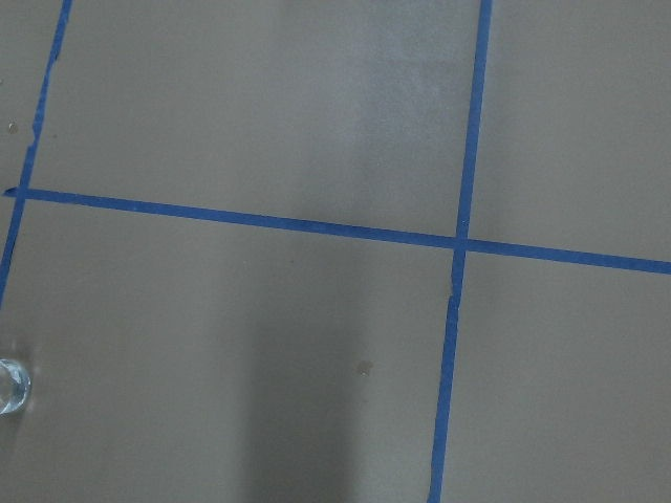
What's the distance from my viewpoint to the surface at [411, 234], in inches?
16.2 inches

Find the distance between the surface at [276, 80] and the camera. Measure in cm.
44.3 centimetres

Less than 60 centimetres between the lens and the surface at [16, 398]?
Yes

